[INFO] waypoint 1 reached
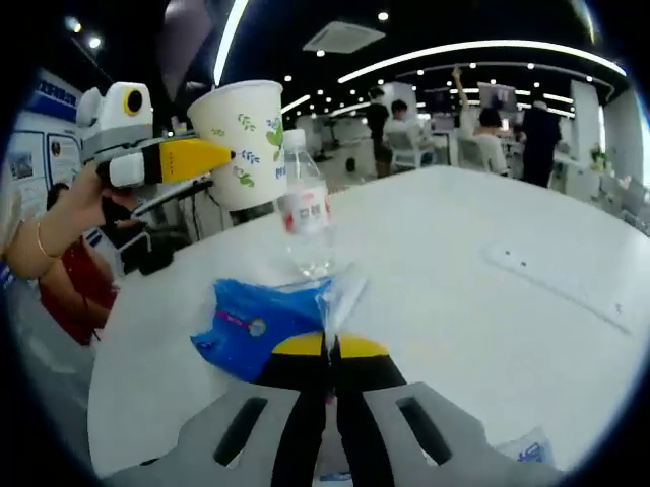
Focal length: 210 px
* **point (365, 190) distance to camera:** 59.7 centimeters
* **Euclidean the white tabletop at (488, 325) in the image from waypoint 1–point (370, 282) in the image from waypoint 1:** 14.1 centimeters
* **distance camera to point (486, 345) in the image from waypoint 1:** 13.1 centimeters
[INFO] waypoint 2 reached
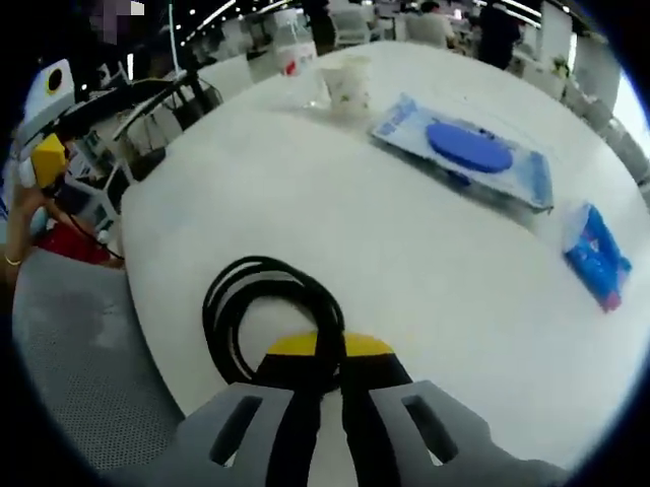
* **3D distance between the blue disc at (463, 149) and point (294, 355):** 23.4 centimeters
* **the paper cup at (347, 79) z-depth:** 20.1 centimeters
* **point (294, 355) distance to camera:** 7.9 centimeters
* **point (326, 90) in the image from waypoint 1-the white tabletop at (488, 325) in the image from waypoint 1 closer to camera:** the white tabletop at (488, 325) in the image from waypoint 1
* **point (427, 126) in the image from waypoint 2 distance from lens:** 21.6 centimeters
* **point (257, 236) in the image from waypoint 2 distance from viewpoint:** 18.5 centimeters
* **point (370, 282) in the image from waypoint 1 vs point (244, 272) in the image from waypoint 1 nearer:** point (370, 282) in the image from waypoint 1
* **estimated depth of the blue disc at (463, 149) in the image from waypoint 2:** 18.0 centimeters
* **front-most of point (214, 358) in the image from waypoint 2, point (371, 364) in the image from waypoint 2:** point (371, 364) in the image from waypoint 2
